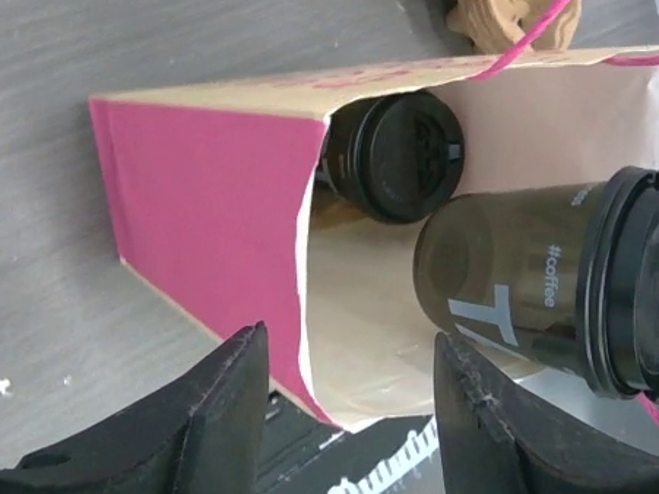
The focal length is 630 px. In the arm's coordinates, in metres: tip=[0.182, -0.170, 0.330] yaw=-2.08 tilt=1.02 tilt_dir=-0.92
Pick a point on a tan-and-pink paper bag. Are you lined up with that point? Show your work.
Tan-and-pink paper bag: at (241, 186)
Spot straight below the gripper: (92, 299)
Offset right in the image ≈ 0.004 m
Offset up in the image ≈ 0.044 m
Image right, in the arm's axes = (cos(yaw), sin(yaw)) = (cos(-2.08), sin(-2.08)) = (-0.487, -0.873)
Image up, in the arm's axes = (-sin(yaw), cos(yaw)) = (0.873, -0.487)
Move = offset right × image right + offset up × image up = 0.004 × (-0.487, -0.873) + 0.044 × (0.873, -0.487) = (0.036, -0.025) m
Target = tip + move = (0.182, -0.170) + (0.036, -0.025) = (0.218, -0.195) m
Length of the move = √(0.036² + (-0.025)²) = 0.044 m
Lined up (within 0.02 m)? 0.044 ≥ 0.02, so no
